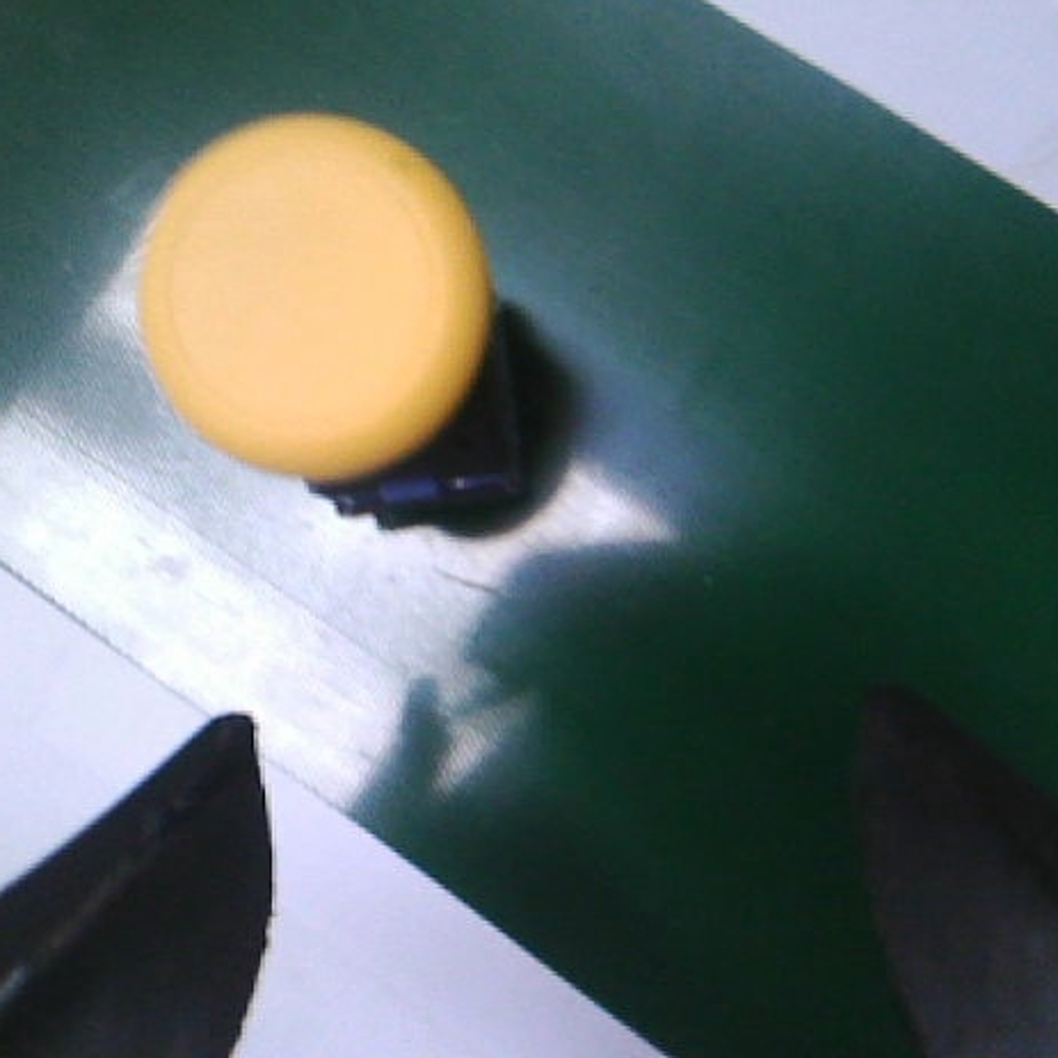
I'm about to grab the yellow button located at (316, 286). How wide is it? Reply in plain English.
The real width of the yellow button located at (316, 286) is roughly 3.7cm.
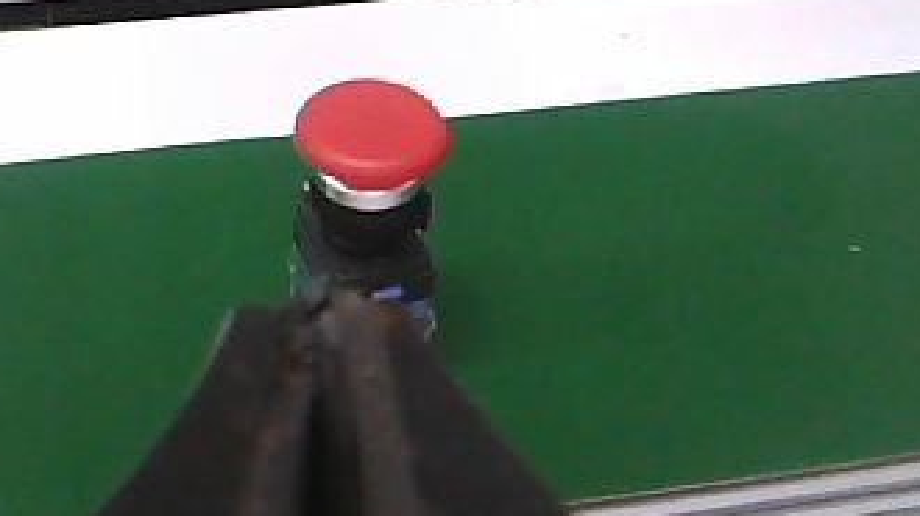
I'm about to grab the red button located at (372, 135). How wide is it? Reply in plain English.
The real width of the red button located at (372, 135) is roughly 3.6cm.
